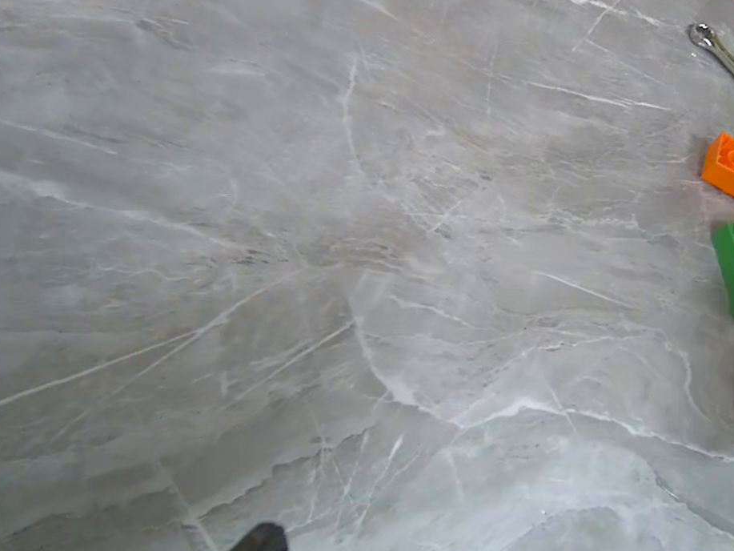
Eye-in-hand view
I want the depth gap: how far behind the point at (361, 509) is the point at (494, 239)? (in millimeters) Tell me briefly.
It's 60 mm farther away.
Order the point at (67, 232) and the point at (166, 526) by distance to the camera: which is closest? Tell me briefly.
The point at (166, 526) is in front.
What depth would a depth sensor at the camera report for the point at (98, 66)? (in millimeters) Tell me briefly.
It's 354 mm away.
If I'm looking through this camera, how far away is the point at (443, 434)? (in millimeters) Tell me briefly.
The camera is 278 mm from the point at (443, 434).
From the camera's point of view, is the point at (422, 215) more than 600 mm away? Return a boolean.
false
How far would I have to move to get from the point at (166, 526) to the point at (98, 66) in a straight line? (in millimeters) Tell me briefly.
237 mm or so.
